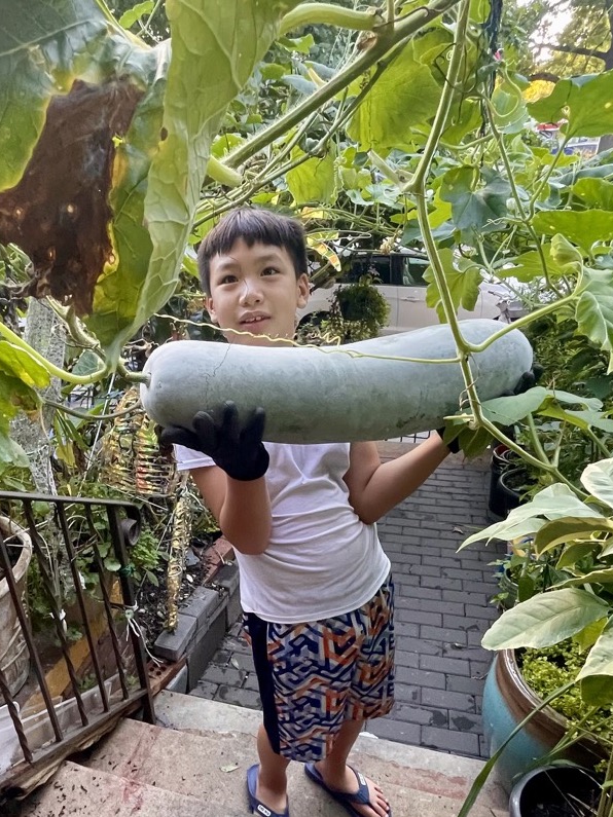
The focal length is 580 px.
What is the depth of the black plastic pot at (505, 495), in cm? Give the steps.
Opposite edges: (509, 464), (505, 518)
Real size: about 29.1 cm
Apparent size = sqrt((509 - 505)^2 + (518 - 464)^2) = 54 px
Distance from the camera = focal length * real size / apparent size = 580 * 29.1 / 54 = 312.6 cm
